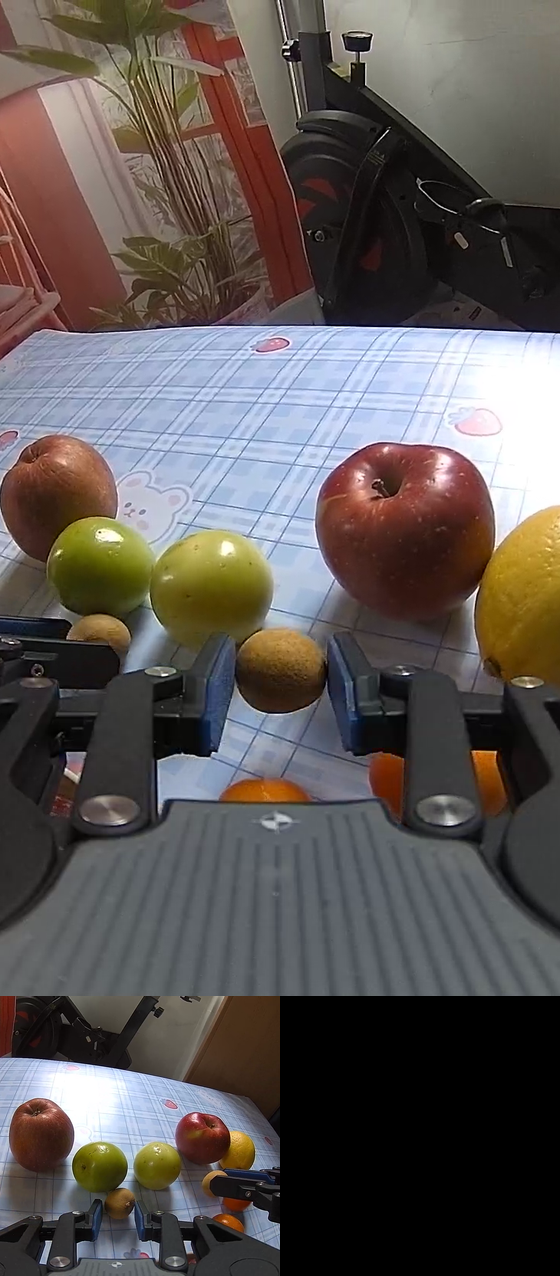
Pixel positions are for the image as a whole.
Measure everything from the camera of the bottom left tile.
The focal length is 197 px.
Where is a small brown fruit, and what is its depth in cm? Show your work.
Location: (120, 1202)
Edges: (113, 1218), (126, 1188)
Span in the image = √((126 − 113)² + (1218 − 1188)²) = 33 px
Real span ≈ 2.6 cm
Depth = focal length × real span ÷ span in the image = 197 × 2.6 ÷ 33 = 15.5 cm
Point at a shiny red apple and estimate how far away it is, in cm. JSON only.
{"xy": [201, 1137], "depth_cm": 20.5}
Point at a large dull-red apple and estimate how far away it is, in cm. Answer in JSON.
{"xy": [41, 1134], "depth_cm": 15.2}
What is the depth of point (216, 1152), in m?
0.21
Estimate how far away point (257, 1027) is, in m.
0.34
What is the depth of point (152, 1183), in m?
0.19
